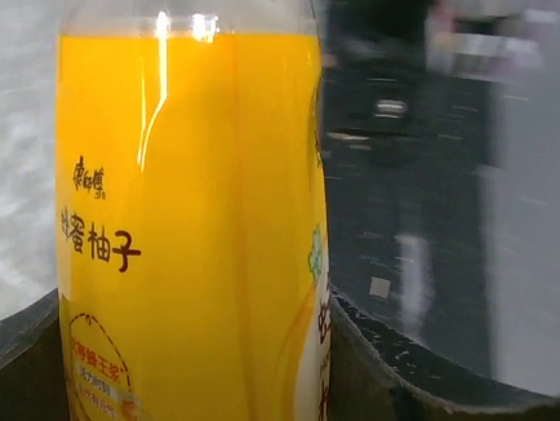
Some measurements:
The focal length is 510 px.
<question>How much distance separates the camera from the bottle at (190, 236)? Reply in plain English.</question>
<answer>About 7.5 centimeters.</answer>
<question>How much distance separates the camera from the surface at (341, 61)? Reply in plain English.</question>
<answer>About 37.5 centimeters.</answer>
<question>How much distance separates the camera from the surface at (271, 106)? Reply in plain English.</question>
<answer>About 7.6 centimeters.</answer>
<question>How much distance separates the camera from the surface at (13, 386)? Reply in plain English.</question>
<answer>About 7.5 centimeters.</answer>
